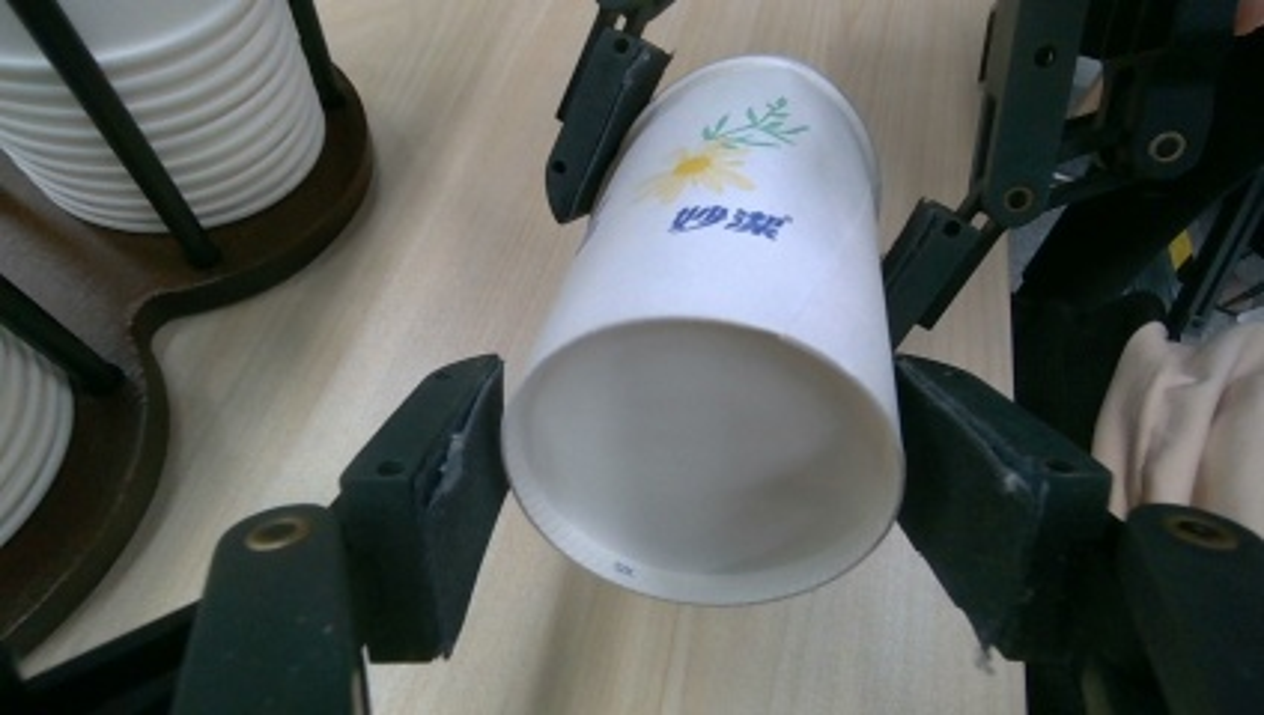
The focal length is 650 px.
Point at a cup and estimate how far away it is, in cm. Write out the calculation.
Location: (699, 439)
Edge pixels: (535, 349), (882, 318)
Span in pixels = √((882 − 535)² + (349 − 318)²) = 348 px
Real span ≈ 4.7 cm
Distance from the camera = focal length × real span ÷ span in pixels = 650 × 4.7 ÷ 348 = 8.8 cm
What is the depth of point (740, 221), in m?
0.09
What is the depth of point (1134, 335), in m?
0.27
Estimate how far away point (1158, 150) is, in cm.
10.6
